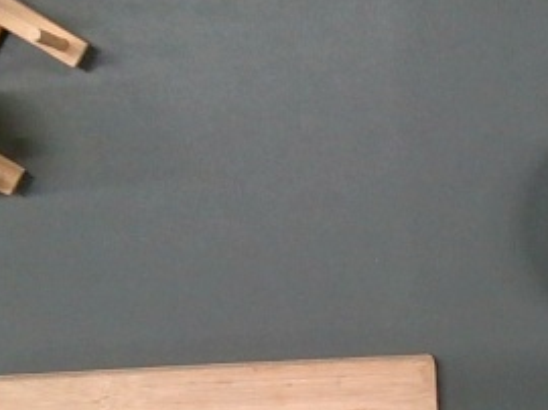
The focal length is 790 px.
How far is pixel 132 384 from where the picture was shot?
1.918 ft

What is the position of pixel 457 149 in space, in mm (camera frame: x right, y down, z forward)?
(129, -39, 549)

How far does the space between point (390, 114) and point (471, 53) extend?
0.229ft

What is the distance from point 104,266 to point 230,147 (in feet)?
0.417

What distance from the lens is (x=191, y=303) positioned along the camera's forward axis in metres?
0.587

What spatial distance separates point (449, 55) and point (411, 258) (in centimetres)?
14.4

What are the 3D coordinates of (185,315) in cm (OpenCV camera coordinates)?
(-6.3, 8.2, 58.9)

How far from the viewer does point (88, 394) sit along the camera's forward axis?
591 mm

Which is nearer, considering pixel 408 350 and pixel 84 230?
pixel 408 350

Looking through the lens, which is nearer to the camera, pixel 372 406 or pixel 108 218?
pixel 372 406

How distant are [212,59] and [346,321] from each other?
0.676 ft

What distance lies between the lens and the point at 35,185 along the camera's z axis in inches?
23.74

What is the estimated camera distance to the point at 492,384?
1.809ft

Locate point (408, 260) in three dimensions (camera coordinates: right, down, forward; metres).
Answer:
(0.097, 0.040, 0.558)

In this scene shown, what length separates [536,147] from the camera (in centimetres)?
53.9

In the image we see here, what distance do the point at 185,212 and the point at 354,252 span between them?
0.406 ft

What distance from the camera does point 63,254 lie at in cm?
60.2

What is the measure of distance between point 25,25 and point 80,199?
0.394ft

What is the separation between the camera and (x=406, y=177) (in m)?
0.556

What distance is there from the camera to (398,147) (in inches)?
21.89

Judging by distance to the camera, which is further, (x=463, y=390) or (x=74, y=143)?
(x=74, y=143)
